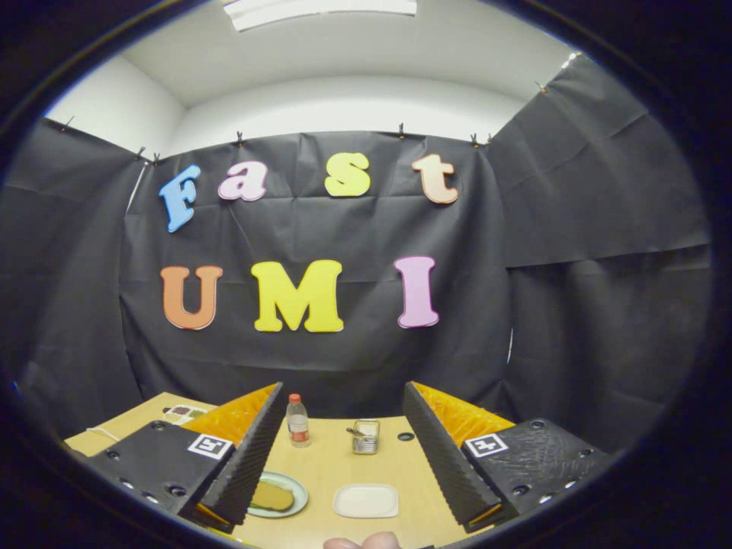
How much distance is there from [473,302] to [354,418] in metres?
0.75

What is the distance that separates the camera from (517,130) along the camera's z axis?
0.71 m

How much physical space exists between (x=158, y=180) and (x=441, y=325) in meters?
1.66

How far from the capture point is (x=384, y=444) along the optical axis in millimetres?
578

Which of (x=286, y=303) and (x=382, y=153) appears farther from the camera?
(x=382, y=153)

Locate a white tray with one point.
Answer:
(365, 500)

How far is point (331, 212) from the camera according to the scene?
3.161 feet

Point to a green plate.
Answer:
[301, 496]

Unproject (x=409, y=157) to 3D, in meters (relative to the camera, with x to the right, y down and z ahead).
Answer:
(0.209, -0.620, 1.006)

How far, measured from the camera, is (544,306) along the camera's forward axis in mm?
720

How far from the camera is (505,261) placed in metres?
0.94

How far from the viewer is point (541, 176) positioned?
0.67m

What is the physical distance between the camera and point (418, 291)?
3.109 ft

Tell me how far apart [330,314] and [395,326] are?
0.26 m

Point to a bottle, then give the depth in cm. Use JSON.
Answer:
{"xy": [297, 420], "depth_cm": 53.9}

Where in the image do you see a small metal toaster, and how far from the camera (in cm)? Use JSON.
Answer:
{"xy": [366, 437], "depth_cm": 55.5}

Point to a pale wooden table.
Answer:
(341, 473)

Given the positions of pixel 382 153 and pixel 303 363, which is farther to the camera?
pixel 382 153

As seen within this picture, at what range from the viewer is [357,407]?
88.8 cm

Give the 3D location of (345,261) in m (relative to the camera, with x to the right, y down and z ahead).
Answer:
(-0.081, -0.060, 0.955)

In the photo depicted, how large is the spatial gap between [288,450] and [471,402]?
31.82 inches
